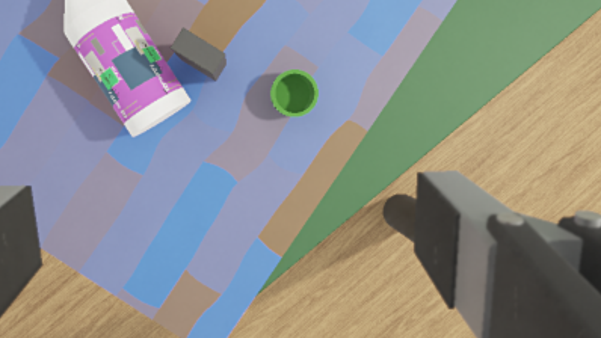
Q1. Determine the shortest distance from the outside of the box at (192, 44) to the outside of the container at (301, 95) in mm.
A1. 54mm

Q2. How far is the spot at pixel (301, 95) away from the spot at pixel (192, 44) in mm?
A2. 157mm

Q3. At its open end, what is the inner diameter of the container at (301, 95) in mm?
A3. 42mm

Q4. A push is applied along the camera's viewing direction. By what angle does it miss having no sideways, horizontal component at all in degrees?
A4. 10°

